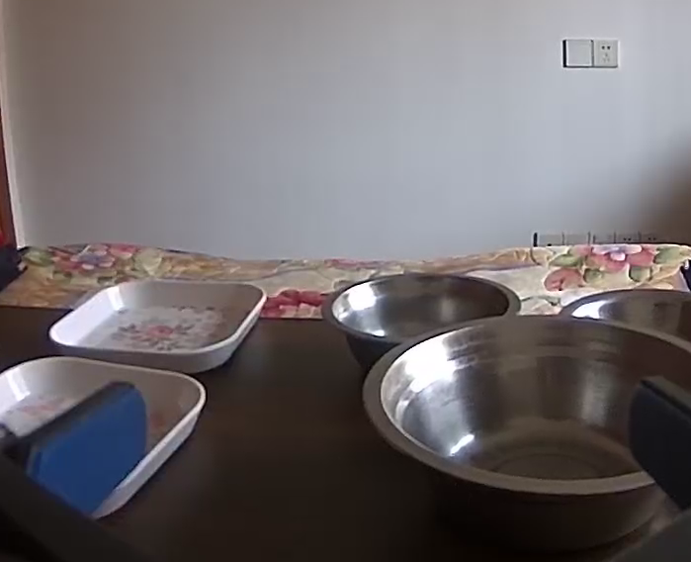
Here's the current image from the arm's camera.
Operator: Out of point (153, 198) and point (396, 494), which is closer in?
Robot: point (396, 494)
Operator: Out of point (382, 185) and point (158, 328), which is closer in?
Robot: point (158, 328)
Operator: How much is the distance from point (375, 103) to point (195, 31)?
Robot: ~0.61 meters
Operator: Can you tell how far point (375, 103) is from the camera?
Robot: ~2.17 meters
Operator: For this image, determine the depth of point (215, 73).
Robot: ~2.19 meters
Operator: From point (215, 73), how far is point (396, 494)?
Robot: ~2.05 meters
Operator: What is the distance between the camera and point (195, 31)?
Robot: ~2.16 meters
